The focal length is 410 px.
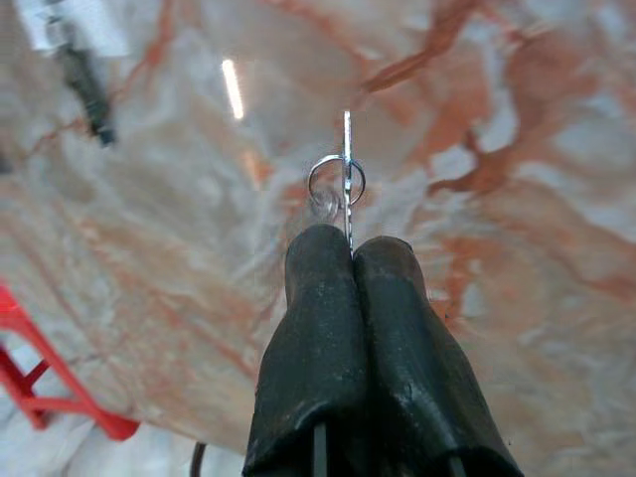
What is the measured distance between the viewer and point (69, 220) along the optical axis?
46.1 cm

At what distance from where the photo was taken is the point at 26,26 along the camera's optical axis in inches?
12.76

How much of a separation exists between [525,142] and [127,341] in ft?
1.845

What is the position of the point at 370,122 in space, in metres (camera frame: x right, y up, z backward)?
(0.034, 0.077, -0.261)

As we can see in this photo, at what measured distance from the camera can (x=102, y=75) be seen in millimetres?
322

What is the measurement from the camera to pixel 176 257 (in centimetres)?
42.3

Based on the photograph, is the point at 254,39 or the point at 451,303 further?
the point at 451,303

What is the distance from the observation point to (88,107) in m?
0.331

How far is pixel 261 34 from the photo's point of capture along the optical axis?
0.837 feet

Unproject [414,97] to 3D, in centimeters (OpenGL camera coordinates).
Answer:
(5.9, 8.7, -24.1)

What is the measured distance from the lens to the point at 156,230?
40.9 cm

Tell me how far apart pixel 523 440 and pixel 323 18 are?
396 mm

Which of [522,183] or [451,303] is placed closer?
[522,183]

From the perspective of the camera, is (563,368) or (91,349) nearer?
(563,368)

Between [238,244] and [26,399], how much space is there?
3.240 feet

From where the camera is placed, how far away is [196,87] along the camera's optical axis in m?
0.296

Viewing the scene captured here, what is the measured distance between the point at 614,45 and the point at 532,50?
0.035m
